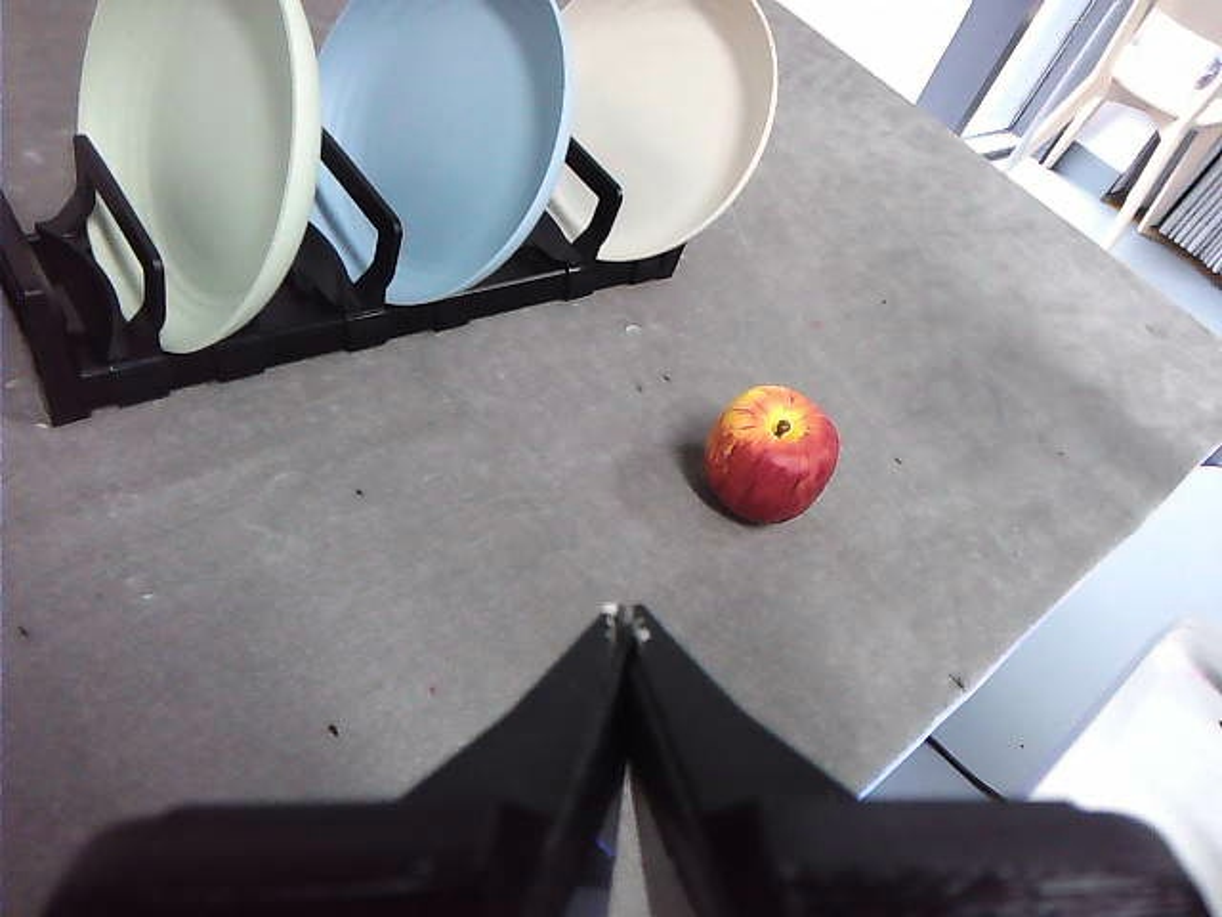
> How wide should I open the fingers to get around the apple seen at (774, 453)?
6.9 cm
> What's the as-the-crow-flies distance from the green plate seen at (201, 157) to the rack seen at (115, 352)?
10.4 cm
> depth from camera for the rack seen at (115, 352)
41.1 cm
